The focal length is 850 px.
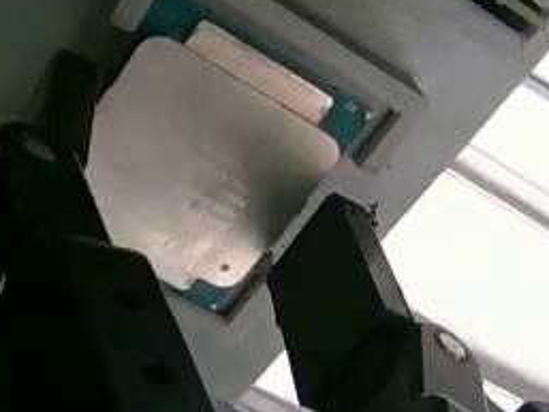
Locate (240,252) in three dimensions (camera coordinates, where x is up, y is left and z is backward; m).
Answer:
(-0.009, 0.007, -0.165)

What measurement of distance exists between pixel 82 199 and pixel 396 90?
2.84 inches

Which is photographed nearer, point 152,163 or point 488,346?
point 152,163

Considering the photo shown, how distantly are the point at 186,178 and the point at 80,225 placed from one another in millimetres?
58

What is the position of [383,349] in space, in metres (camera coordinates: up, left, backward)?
(-0.021, -0.015, -0.126)

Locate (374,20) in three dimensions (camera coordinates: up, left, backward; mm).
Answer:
(34, -18, -160)

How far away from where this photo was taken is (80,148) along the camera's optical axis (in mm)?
118

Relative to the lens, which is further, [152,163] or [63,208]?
[152,163]

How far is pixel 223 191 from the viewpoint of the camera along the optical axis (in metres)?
0.158

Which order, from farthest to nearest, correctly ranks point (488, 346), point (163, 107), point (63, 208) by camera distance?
1. point (488, 346)
2. point (163, 107)
3. point (63, 208)

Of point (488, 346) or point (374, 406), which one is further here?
point (488, 346)

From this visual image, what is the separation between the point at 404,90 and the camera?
157 mm

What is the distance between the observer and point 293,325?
0.143 meters

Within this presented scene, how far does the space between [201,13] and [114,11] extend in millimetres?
15

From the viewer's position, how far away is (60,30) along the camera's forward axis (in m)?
0.154

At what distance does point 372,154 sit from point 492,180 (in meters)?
0.041

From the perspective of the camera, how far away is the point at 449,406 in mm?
102

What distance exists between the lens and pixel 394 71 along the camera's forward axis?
6.47 inches

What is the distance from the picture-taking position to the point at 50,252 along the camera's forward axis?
8.8cm

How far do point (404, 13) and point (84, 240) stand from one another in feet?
0.296

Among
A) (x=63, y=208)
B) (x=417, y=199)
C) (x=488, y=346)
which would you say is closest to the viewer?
(x=63, y=208)

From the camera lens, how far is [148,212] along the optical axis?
0.522ft

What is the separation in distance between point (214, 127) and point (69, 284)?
7.2 cm
